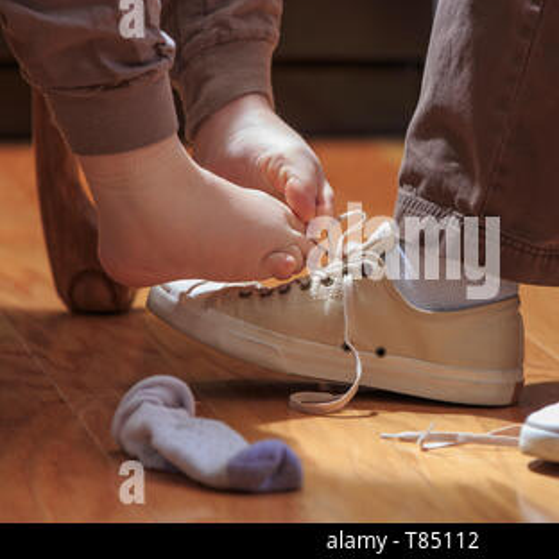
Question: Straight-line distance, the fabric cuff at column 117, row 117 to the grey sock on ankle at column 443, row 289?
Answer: About 0.28 meters.

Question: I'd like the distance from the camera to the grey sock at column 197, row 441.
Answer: About 1.17 meters.

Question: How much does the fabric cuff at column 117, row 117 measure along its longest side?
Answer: About 0.08 meters.

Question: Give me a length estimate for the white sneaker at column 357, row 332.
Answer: About 0.28 meters.

